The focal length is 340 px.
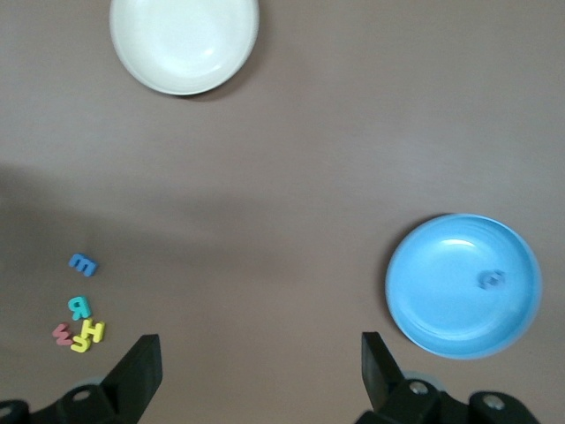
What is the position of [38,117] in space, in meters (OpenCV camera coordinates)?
(-0.367, -0.143, 0.505)

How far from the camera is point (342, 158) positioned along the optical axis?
0.47 m

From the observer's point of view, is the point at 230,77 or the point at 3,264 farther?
the point at 3,264

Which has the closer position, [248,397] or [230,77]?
[230,77]

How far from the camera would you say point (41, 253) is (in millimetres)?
522

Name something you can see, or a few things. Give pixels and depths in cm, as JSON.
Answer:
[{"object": "cream plate", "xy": [184, 43], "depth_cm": 47.6}, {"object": "blue plate", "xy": [463, 284], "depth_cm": 47.0}]

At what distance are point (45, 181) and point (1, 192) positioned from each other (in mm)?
74

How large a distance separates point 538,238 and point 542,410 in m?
0.25

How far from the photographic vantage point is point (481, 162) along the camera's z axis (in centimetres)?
46.2

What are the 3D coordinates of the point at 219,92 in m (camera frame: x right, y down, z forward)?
(-0.092, -0.171, 0.481)

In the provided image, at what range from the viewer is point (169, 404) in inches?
20.73

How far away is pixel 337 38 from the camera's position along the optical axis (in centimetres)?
46.3

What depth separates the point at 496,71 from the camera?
1.478 feet

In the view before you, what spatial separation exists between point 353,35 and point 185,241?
372 millimetres

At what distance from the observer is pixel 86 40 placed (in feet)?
1.61

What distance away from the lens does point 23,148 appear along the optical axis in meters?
0.51

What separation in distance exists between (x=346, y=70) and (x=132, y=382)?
1.481ft
